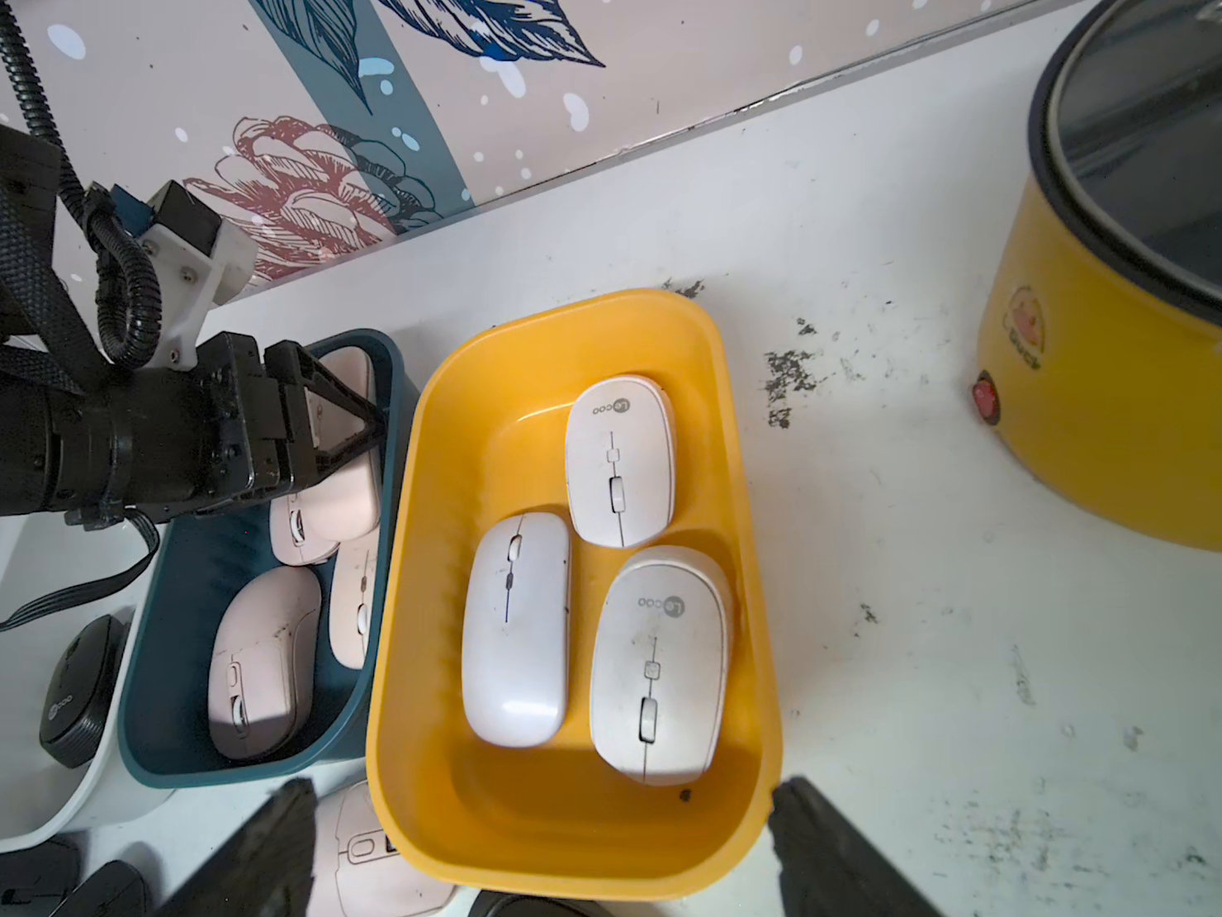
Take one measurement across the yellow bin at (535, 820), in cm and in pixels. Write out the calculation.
Actual size ≈ 24.4 cm
Edge pixels: (572, 896), (583, 303)
Apparent size = √((583 - 572)² + (896 - 303)²) = 593 px
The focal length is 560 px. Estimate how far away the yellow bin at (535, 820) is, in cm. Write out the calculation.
Distance from the camera = focal length · actual size / apparent size = 560 · 24.4 / 593 = 23.0 cm
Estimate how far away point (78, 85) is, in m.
0.454
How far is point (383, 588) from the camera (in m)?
0.263
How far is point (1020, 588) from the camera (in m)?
0.226
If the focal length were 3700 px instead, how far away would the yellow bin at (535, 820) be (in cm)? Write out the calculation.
Distance from the camera = focal length · actual size / apparent size = 3700 · 24.4 / 593 = 152.2 cm
